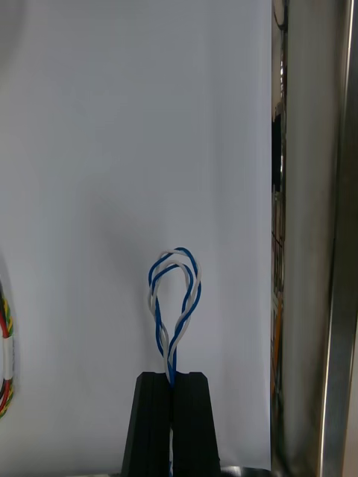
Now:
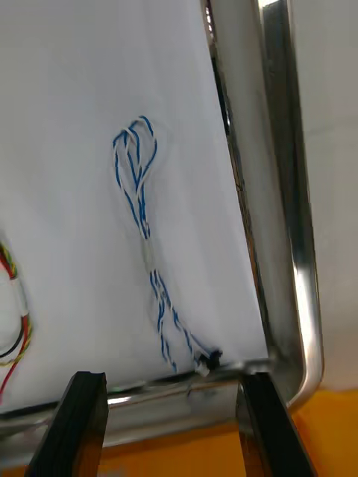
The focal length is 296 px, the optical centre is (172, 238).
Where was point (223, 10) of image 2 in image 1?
[296, 113]
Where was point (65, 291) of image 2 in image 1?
[61, 359]
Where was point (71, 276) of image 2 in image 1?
[72, 344]
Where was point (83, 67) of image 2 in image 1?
[138, 136]
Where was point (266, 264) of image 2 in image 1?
[289, 370]
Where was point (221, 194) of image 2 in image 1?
[253, 287]
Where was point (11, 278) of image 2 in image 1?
[5, 336]
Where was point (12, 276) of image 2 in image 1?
[6, 334]
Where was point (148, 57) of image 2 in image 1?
[207, 139]
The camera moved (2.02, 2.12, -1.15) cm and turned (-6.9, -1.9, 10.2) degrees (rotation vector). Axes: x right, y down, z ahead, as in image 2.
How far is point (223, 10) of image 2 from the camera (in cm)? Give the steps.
Same point in image 1: (296, 113)
Lens distortion: too large to triangulate
Estimated depth ≈ 11.3 cm
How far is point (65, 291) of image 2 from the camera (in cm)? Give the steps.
Same point in image 1: (61, 359)
Lens distortion: small
Corrected for the turn = (61, 359) rotated by (6.9, 1.9, -10.2) degrees = (95, 334)
Shift in y = 334 - 291 = 43 px
Pixels from centre = 334 - 238 = 96 px
Depth = (focal length · move down - pixels from centre · move ahead) / shift = (296 · 2.12 - 96 · (-1.15)) / 43 = (627.52 - (-110.4)) / 43 = 737.92 / 43 = 17.2 cm
